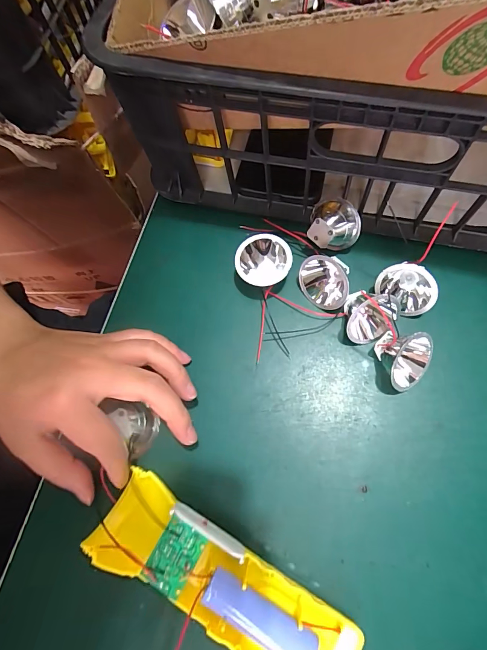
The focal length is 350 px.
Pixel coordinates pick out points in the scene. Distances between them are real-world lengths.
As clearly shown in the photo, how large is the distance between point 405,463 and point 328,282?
0.140m

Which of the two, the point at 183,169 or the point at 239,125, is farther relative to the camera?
the point at 183,169

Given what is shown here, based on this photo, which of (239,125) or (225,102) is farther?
(239,125)

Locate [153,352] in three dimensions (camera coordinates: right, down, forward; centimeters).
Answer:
(-5.7, 1.6, 23.9)

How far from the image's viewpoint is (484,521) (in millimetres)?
233

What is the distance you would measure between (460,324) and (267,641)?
0.775 ft

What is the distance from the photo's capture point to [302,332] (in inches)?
11.12

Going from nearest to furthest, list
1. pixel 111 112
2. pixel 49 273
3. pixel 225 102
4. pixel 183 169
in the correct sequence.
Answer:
pixel 225 102, pixel 183 169, pixel 111 112, pixel 49 273

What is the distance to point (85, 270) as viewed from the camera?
25.72 inches

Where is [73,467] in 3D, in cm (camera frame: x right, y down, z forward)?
(-10.8, 9.0, 25.2)

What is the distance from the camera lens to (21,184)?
416 millimetres

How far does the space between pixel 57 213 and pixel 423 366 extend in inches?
19.05

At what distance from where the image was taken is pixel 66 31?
0.359 metres

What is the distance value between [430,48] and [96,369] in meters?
0.252

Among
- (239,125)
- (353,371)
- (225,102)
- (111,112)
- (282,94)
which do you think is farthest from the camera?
(111,112)

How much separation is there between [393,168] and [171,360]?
0.201m

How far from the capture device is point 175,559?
0.739 feet

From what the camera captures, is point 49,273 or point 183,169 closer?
point 183,169

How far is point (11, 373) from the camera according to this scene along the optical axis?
0.229m

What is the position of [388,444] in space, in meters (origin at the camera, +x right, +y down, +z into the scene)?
(0.104, 0.082, 0.253)

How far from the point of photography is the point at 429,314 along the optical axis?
26.9 centimetres

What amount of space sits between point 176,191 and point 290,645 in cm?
33.0

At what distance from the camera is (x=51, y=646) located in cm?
25.4
